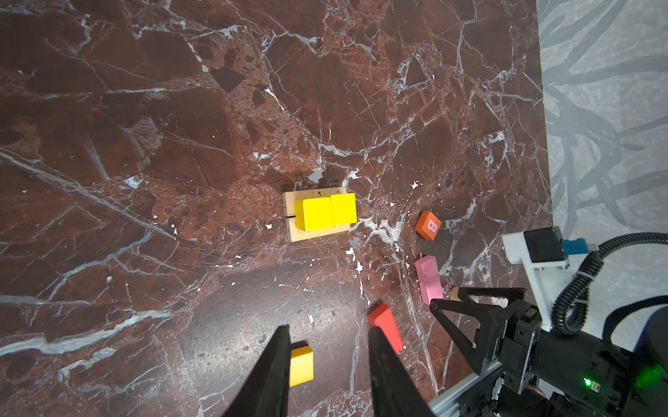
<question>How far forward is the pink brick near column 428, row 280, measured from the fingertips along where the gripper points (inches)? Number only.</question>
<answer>7.7</answer>
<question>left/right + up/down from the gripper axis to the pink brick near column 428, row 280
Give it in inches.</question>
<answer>right 5.6; down 6.0</answer>
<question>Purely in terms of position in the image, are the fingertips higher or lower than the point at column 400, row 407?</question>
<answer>higher</answer>
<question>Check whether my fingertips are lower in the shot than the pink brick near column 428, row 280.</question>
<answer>yes</answer>
